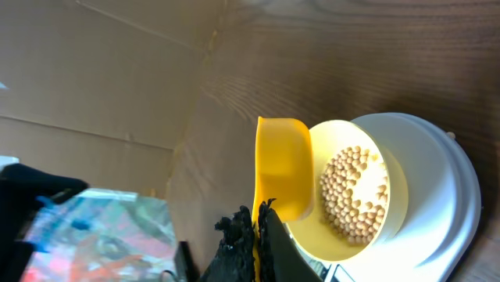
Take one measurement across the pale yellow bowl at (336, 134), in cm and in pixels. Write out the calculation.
Real span ≈ 10.9 cm
Edge pixels: (336, 261), (366, 133)
Span in the image = sqrt((366 - 336)^2 + (261 - 133)^2) = 131 px
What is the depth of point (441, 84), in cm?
23.3
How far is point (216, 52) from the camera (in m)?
0.85
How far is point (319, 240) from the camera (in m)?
0.24
